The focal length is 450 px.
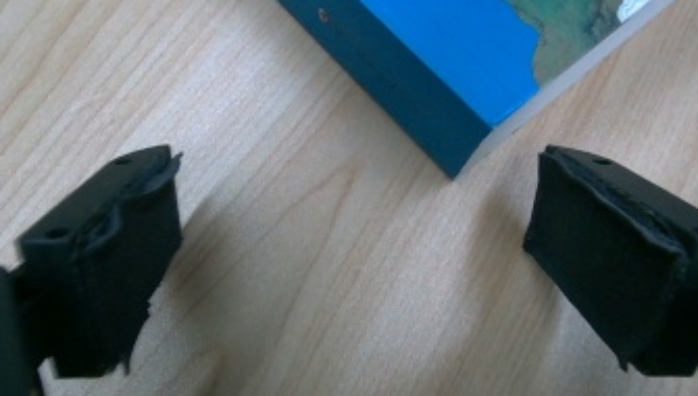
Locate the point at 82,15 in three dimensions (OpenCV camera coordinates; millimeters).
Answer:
(-73, -50, 118)

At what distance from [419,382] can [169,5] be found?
0.374 feet

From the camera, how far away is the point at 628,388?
3.78 inches

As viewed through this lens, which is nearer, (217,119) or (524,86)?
(524,86)

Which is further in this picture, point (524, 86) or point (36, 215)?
point (36, 215)

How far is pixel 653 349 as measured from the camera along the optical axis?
0.069 metres

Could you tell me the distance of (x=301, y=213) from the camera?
10.4 centimetres

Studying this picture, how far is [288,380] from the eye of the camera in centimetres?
9.3

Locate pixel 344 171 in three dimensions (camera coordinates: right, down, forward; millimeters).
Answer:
(-1, -6, 108)

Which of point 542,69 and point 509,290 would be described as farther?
point 509,290

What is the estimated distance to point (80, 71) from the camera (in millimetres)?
112

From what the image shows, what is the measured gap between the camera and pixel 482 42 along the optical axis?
79mm

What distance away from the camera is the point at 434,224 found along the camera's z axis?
105mm

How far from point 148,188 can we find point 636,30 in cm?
12.3

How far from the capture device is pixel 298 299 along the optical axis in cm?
9.8

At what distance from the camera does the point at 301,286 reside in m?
0.099

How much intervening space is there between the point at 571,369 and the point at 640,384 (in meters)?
0.014

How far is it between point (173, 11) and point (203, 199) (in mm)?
56

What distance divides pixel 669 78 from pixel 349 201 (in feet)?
0.300

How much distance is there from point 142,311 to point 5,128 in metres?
0.068

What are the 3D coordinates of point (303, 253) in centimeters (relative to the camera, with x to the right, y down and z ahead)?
(-1.0, 1.2, 10.1)
